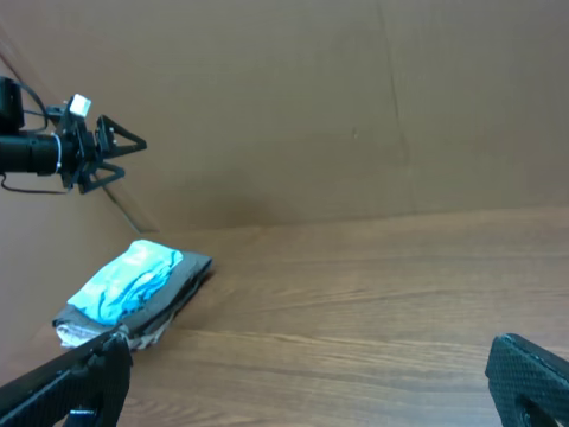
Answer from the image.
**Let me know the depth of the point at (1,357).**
about 0.976 m

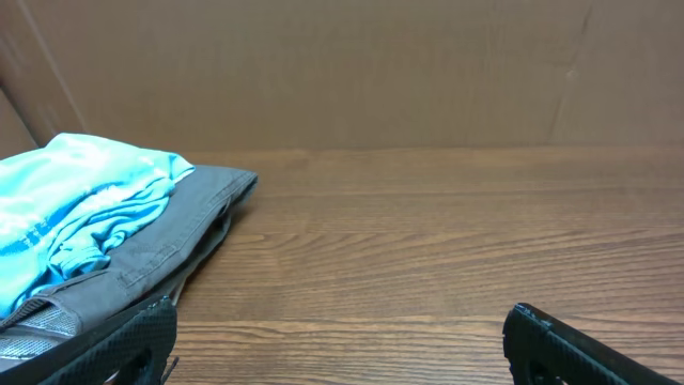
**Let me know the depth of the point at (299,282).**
about 0.338 m

